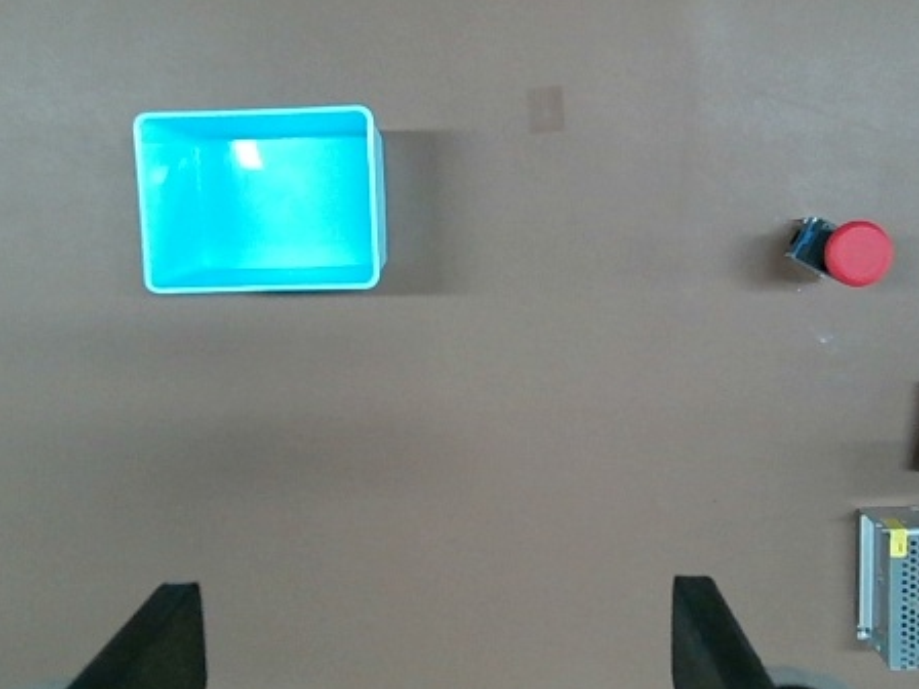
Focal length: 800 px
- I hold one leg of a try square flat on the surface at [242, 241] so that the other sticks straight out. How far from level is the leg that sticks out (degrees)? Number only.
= 85
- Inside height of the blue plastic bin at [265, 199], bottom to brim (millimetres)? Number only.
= 69
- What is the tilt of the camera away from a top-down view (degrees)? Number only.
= 11
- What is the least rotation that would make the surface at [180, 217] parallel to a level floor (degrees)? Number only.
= 81
